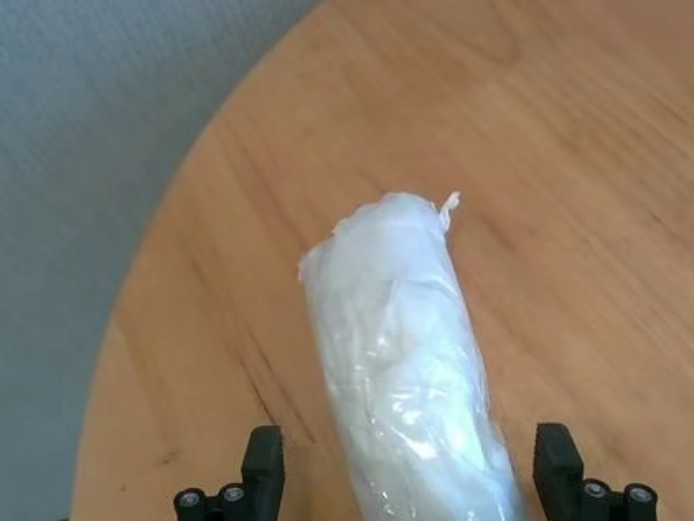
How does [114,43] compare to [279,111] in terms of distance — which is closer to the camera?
[279,111]

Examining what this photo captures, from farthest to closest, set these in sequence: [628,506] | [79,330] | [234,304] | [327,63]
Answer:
1. [79,330]
2. [327,63]
3. [234,304]
4. [628,506]

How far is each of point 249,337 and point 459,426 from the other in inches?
3.78

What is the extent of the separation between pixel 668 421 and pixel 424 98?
0.159 meters

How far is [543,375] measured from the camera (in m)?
0.203

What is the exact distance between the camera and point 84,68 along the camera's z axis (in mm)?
374

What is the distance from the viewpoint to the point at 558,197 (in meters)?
0.236

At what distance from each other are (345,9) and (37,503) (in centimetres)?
85.1

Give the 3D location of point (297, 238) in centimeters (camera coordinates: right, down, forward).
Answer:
(-1.9, -0.9, 25.0)

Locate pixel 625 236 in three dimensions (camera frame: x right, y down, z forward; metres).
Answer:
(0.097, -0.008, 0.222)

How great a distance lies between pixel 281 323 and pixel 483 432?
0.304 ft

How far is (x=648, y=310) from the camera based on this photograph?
20.6cm

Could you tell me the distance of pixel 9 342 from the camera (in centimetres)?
57.1

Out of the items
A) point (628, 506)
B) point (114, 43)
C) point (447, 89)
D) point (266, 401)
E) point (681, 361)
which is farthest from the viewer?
point (114, 43)

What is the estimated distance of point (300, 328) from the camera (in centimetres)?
22.9

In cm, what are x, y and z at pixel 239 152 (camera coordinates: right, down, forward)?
(-4.6, -4.7, 28.1)

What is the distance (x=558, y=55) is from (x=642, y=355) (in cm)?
13.9

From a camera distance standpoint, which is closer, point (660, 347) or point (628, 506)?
point (628, 506)

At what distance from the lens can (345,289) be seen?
0.604 ft

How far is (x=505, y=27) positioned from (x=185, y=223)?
0.165m

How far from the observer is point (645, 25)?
27.2 centimetres

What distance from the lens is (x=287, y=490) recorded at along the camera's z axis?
0.656 ft
